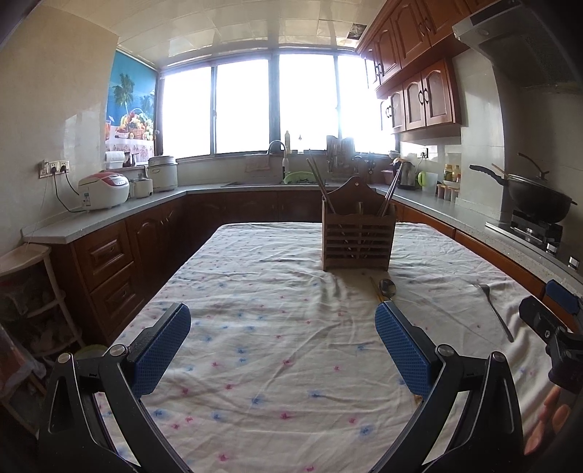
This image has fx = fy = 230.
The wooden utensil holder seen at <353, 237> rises sixteen centimetres from the work surface.
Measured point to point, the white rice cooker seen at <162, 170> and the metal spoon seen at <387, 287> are one hundred eighty-one centimetres apart.
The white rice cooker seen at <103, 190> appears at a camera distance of ninety-five centimetres.
